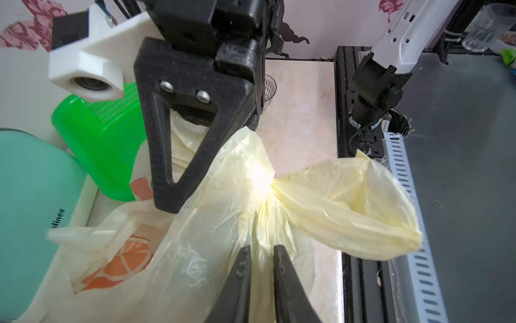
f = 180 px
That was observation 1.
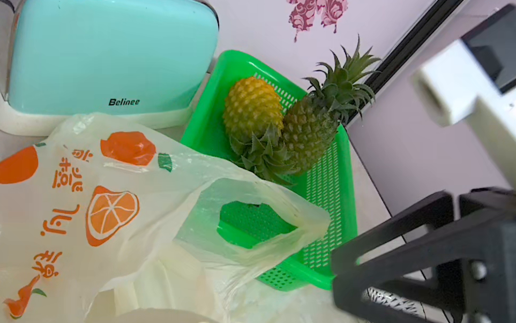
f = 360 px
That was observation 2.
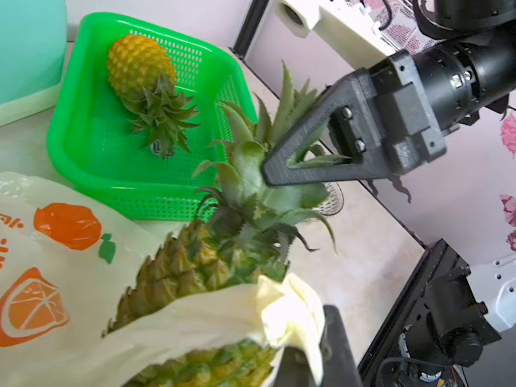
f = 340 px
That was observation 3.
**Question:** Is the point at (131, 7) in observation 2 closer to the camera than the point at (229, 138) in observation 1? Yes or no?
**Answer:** No.

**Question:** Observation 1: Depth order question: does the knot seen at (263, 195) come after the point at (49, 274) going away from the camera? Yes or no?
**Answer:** No.

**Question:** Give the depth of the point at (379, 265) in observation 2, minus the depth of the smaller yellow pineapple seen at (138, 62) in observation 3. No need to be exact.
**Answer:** -376 millimetres.

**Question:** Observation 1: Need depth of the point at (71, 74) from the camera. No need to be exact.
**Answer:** 112 millimetres.

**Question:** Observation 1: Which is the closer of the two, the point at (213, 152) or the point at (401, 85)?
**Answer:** The point at (213, 152).

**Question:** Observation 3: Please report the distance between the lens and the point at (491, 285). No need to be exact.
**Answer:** 389 millimetres.

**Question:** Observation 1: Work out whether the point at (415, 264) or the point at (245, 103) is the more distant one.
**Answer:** The point at (415, 264).

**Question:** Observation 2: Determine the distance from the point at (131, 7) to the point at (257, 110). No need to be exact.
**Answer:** 251 millimetres.

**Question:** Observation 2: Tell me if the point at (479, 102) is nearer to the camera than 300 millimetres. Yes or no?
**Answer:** Yes.

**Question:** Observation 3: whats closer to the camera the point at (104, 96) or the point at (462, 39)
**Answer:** The point at (462, 39).

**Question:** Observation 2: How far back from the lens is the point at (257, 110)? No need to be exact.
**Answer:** 580 millimetres.

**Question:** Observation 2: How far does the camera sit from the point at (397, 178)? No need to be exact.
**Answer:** 886 millimetres.

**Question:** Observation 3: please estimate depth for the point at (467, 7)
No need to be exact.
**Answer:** 189 millimetres.

